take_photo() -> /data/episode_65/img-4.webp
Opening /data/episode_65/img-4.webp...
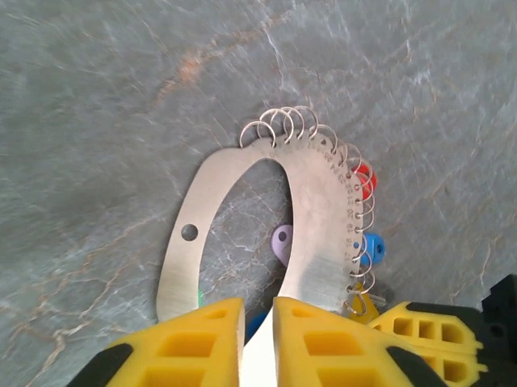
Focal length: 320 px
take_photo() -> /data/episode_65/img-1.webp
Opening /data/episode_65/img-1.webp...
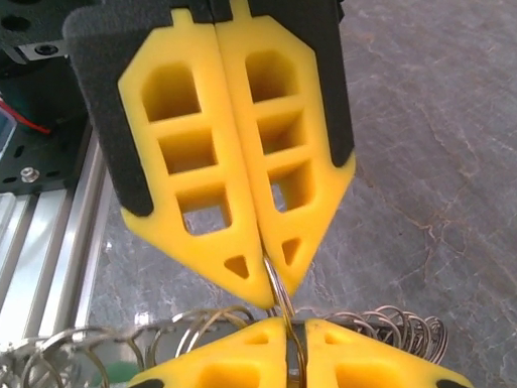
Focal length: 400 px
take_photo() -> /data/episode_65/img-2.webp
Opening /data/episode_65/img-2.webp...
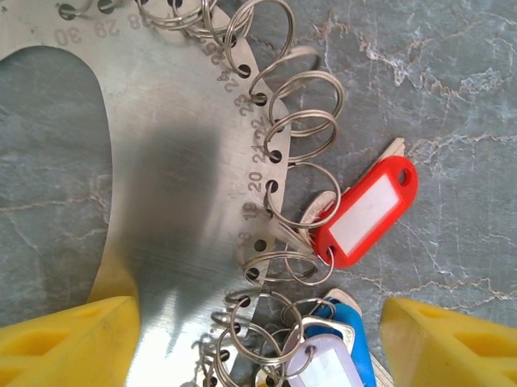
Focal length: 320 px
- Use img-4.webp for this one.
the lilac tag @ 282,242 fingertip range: 11.0 cm
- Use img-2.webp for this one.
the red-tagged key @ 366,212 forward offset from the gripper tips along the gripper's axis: 2.8 cm
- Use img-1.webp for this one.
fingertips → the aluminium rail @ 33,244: 28.8 cm
